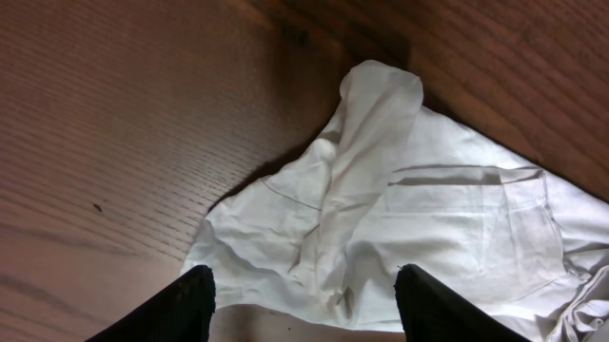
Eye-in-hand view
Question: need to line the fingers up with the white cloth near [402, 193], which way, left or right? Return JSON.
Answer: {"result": "right"}

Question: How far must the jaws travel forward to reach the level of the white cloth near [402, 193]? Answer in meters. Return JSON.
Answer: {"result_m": 0.113}

